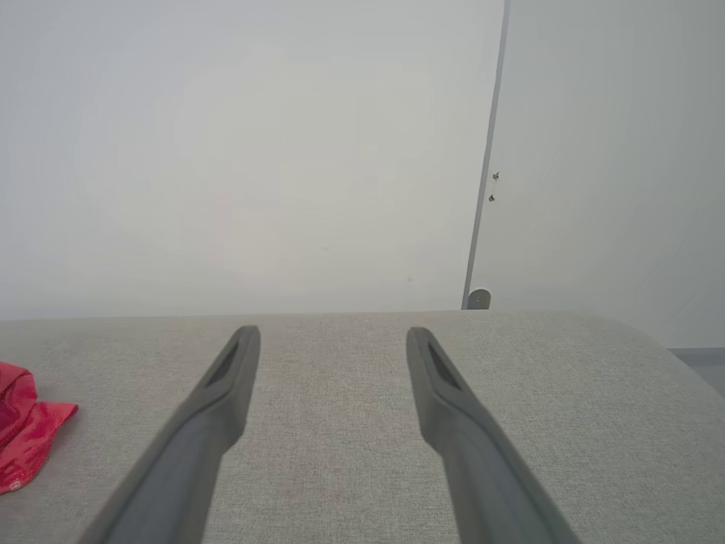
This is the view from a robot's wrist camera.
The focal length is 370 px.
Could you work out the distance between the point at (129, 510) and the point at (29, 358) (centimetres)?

46.8

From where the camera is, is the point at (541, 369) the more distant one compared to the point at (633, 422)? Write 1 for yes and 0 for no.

1

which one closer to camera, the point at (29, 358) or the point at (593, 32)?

point at (29, 358)

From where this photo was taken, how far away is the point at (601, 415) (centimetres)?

33.6

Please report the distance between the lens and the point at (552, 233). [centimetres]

70.1

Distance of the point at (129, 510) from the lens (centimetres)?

5.8

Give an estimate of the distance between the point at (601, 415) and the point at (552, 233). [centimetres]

43.4

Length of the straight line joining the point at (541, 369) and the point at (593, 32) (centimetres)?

48.8

